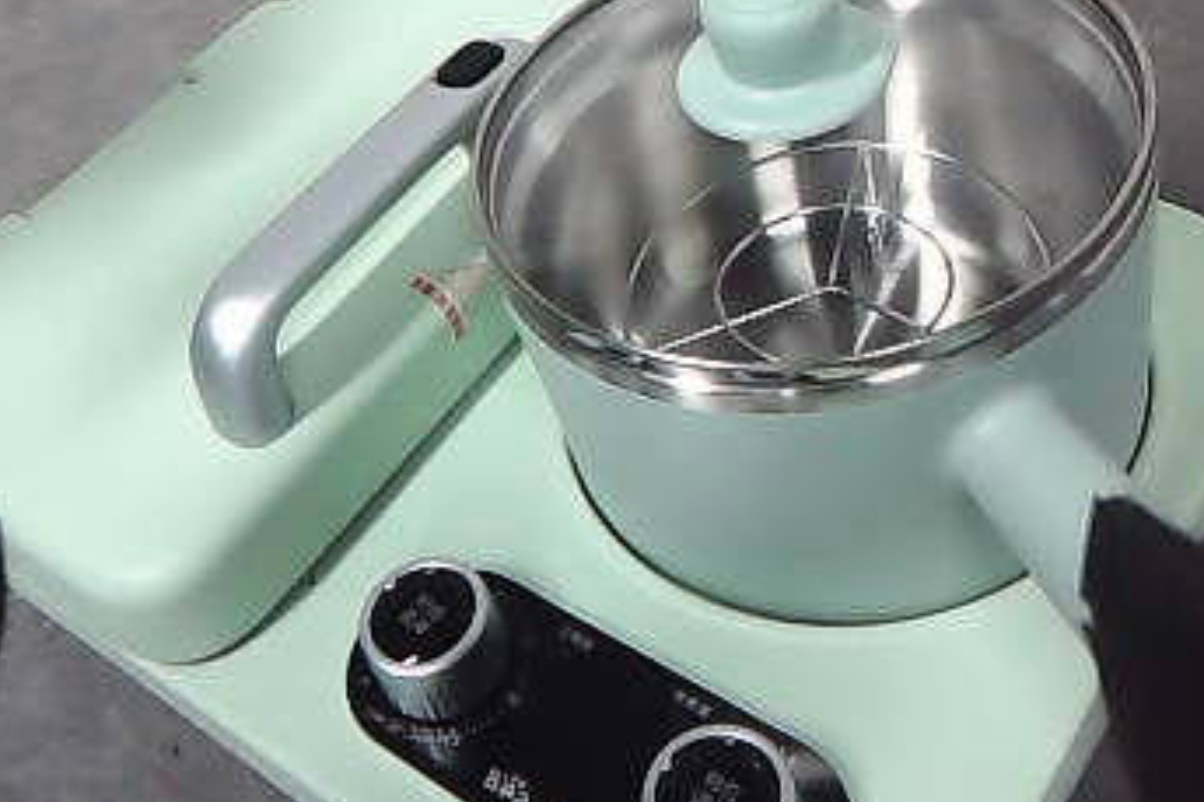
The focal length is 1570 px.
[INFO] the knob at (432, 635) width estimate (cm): 3
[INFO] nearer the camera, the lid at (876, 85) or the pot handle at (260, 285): lid
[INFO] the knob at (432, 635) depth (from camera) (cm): 37
